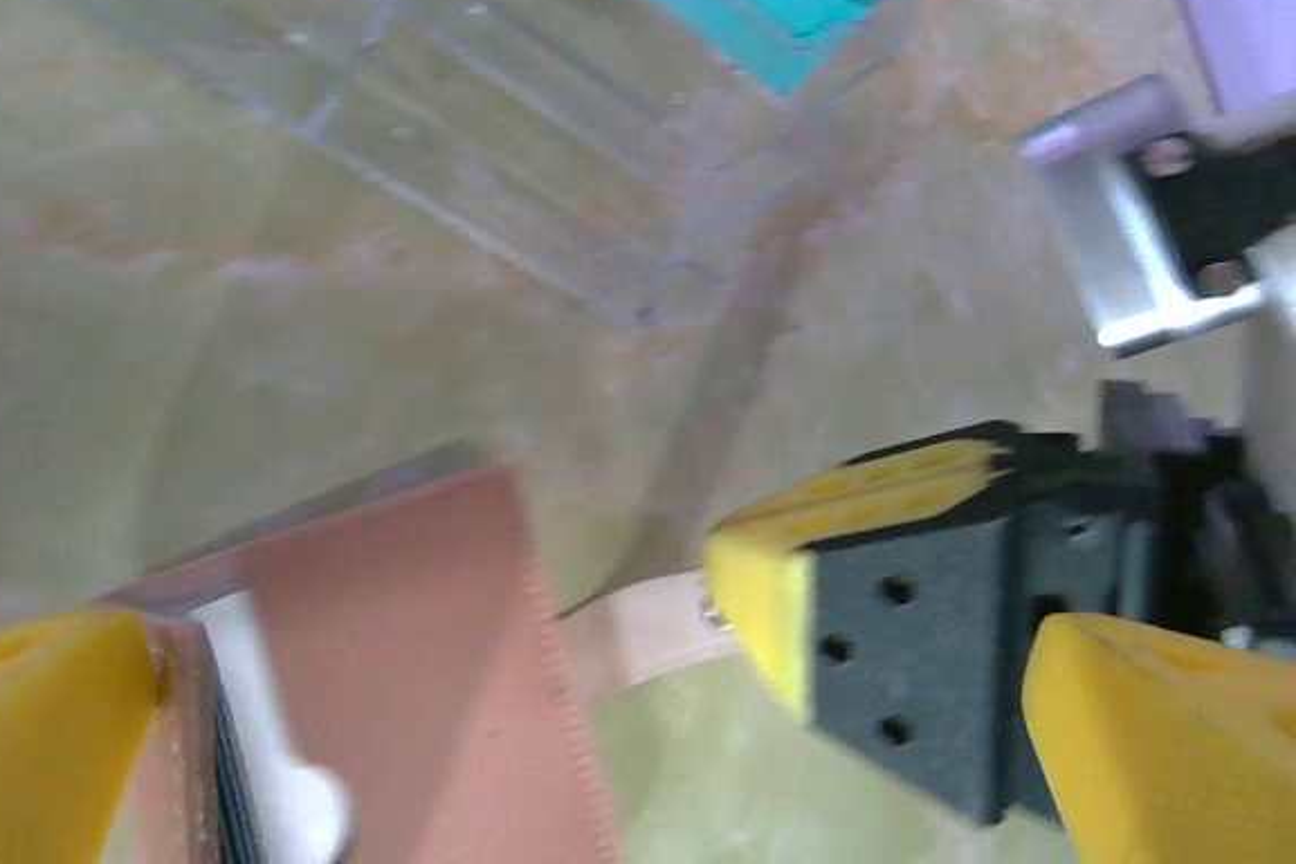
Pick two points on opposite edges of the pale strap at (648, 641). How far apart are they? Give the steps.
Real size ≈ 2.2 cm
Endpoints: (632, 587), (659, 675)
Apparent size = √((659 - 632)² + (675 - 587)²) = 92 px
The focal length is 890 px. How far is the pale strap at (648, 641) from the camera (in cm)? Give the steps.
Distance = focal length × real size / apparent size = 890 × 2.2 / 92 = 21.3 cm
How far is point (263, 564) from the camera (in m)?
0.171
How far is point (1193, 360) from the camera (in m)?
0.430
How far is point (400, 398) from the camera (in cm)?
19.5
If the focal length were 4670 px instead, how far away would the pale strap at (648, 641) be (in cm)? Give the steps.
Distance = focal length × real size / apparent size = 4670 × 2.2 / 92 = 111.7 cm
